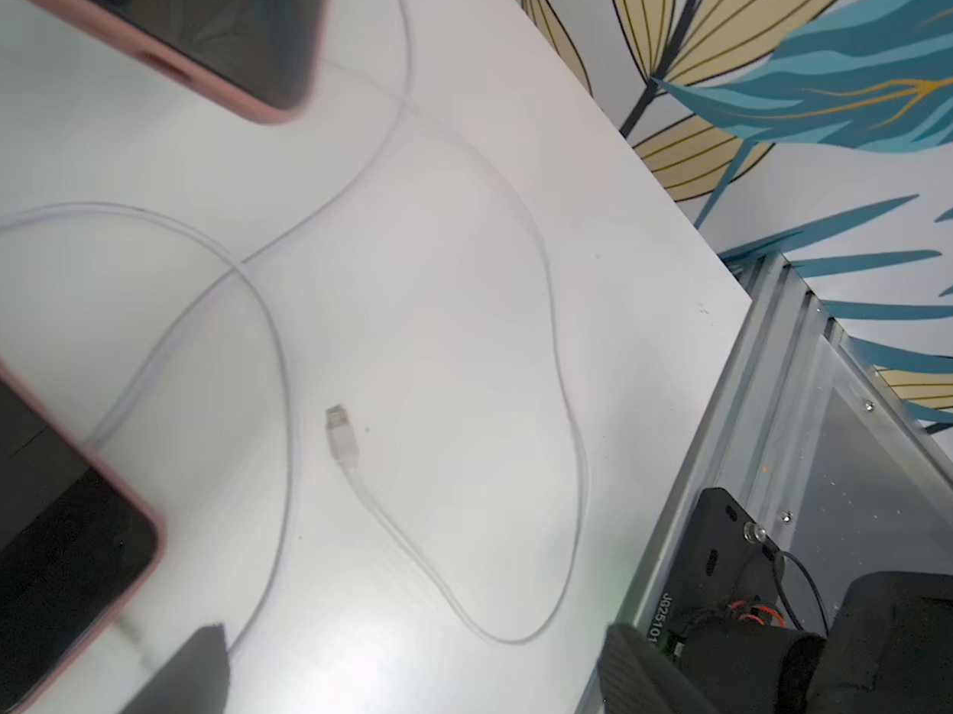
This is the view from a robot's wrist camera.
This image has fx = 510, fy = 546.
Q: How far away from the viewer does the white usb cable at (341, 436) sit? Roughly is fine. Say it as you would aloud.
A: Two hundred thirty-four millimetres.
